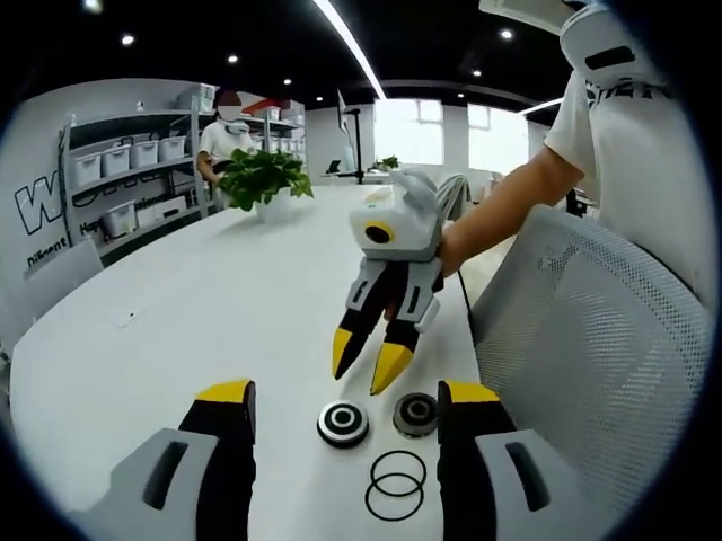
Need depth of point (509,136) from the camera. ~417 cm
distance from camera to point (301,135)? ~423 cm
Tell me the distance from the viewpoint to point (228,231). ~80 cm
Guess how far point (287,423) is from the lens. ~18 cm
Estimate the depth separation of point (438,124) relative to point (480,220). ~422 cm
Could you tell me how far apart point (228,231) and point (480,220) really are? ~84 cm
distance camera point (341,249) ~57 cm
